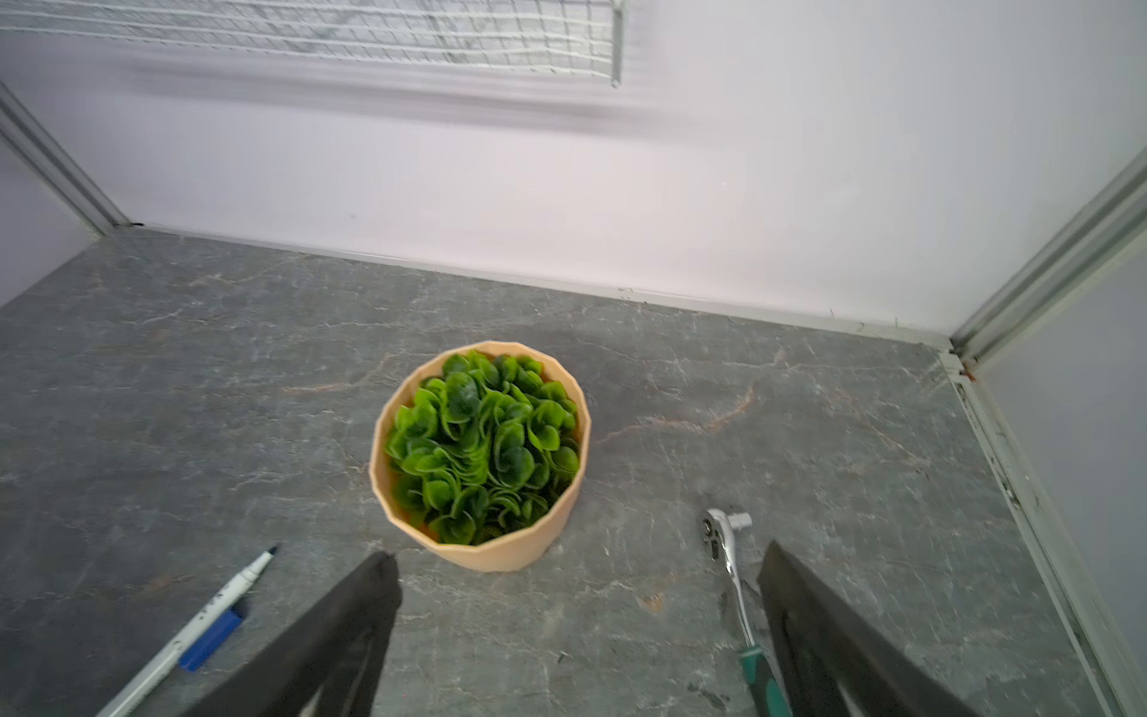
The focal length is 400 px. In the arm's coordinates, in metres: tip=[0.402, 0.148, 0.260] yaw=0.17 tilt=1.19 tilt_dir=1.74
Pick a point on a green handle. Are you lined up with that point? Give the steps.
Green handle: pixel (761, 683)
Going straight down, the gripper lands at: (577, 672)
Error right in the image: about 0.119 m
Error up in the image: about -0.007 m
Image right, in the arm's axes = (cos(yaw), sin(yaw)) = (cos(0.17), sin(0.17)) = (0.986, 0.169)
Image up, in the arm's axes = (-sin(yaw), cos(yaw)) = (-0.169, 0.986)
Move = error right * image right + error up * image up = 0.119 * (0.986, 0.169) + (-0.007) * (-0.169, 0.986) = (0.119, 0.013) m
New position = tip + move = (0.402, 0.148) + (0.119, 0.013) = (0.521, 0.161) m
Length of the move = sqrt(0.119^2 + 0.013^2) = 0.120 m
Lined up (within 0.02 m)? 0.120 >= 0.02, so no
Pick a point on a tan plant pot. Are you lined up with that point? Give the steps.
Tan plant pot: pixel (496, 553)
Going straight down, the gripper lands at: (577, 672)
Error right in the image: about -0.045 m
Error up in the image: about 0.043 m
Image right, in the arm's axes = (cos(yaw), sin(yaw)) = (cos(0.17), sin(0.17)) = (0.986, 0.169)
Image up, in the arm's axes = (-sin(yaw), cos(yaw)) = (-0.169, 0.986)
Move = error right * image right + error up * image up = -0.045 * (0.986, 0.169) + 0.043 * (-0.169, 0.986) = (-0.052, 0.035) m
New position = tip + move = (0.402, 0.148) + (-0.052, 0.035) = (0.350, 0.183) m
Length of the move = sqrt((-0.052)^2 + 0.035^2) = 0.063 m
Lined up (within 0.02 m)? 0.063 >= 0.02, so no
